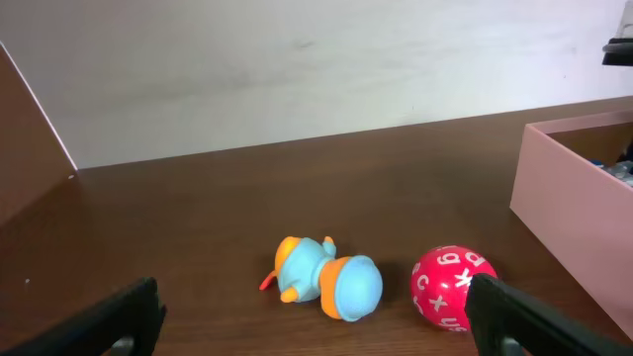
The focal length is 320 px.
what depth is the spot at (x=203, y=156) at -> about 0.63 m
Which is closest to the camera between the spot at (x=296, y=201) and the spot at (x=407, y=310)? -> the spot at (x=407, y=310)
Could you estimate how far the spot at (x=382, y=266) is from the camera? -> about 0.32 m
